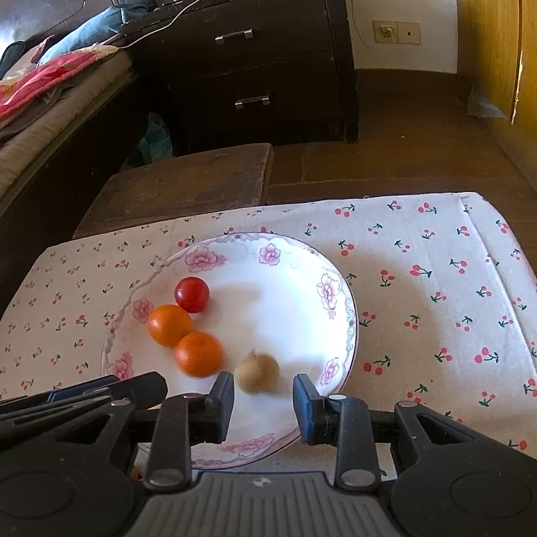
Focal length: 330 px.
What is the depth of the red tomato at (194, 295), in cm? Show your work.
True span ≈ 2.9 cm
Endpoints: (178, 283), (207, 305)
Span in the image = √((207 - 178)² + (305 - 283)²) = 36 px
Depth = focal length · true span / span in the image = 330 · 2.9 / 36 = 26.6 cm
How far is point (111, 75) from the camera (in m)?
0.578
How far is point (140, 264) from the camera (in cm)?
32.7
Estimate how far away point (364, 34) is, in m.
0.803
